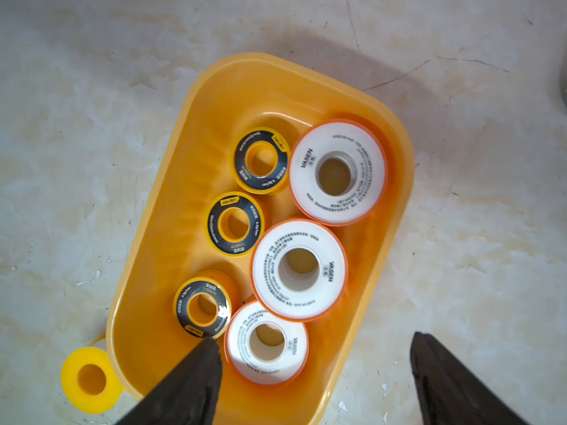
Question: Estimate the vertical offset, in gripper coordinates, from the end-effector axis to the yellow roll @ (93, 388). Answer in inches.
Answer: 5.8 down

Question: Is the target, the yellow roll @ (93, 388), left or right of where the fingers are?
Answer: left

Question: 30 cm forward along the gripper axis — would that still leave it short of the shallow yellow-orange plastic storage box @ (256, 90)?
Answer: no

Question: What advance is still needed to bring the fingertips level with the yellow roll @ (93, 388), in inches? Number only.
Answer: 2.6

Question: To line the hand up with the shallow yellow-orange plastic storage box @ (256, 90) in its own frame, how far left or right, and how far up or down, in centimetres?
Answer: 5.1 left / 8.1 up

